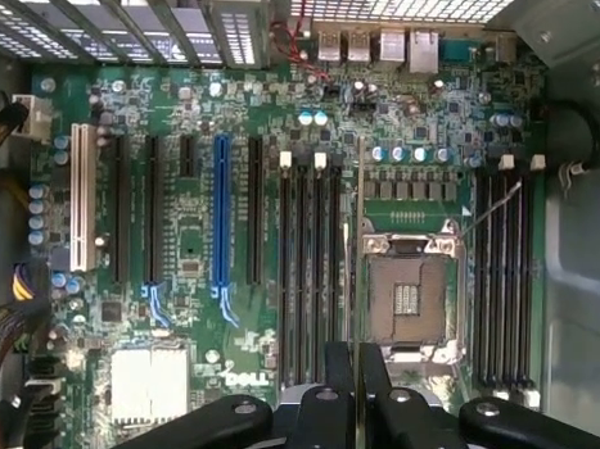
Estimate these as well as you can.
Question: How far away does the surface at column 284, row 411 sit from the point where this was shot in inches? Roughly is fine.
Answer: 4 in.

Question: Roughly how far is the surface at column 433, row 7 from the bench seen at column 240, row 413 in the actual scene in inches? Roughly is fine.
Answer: Can't see any bench.

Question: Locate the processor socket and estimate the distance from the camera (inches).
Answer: column 409, row 298, 13 in

